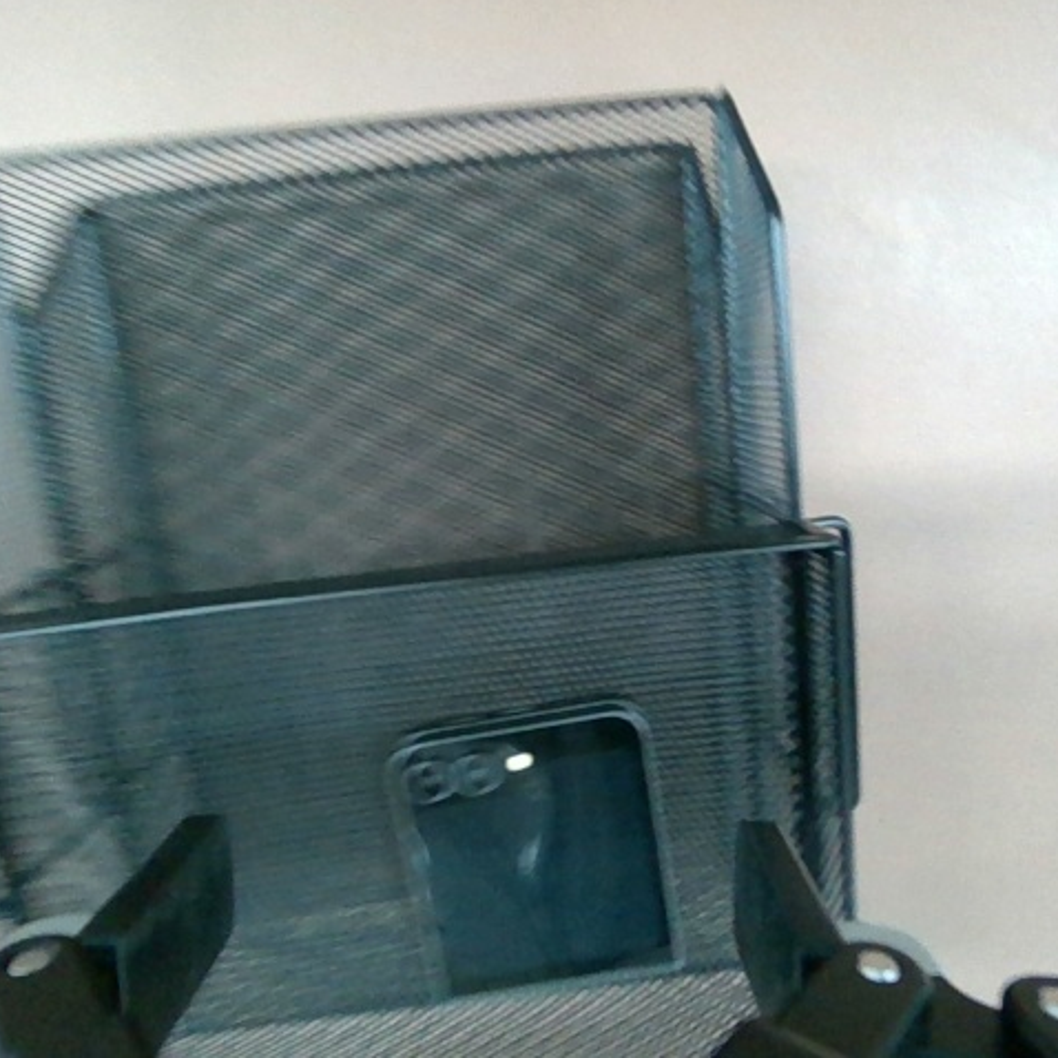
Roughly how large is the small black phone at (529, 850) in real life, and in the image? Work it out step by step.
Actual size ≈ 7.6 cm
Endpoints: (405, 868), (661, 831)
Size in the image = √((661 − 405)² + (868 − 831)²) = 259 px
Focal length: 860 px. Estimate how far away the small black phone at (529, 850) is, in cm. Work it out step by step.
Distance = focal length × actual size ÷ size in the image = 860 × 7.6 ÷ 259 = 25.2 cm
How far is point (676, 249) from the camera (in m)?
0.350
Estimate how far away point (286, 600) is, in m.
0.209
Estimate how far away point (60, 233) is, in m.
0.309
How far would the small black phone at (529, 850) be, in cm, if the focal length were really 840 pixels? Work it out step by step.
Distance = focal length × actual size ÷ size in the image = 840 × 7.6 ÷ 259 = 24.6 cm
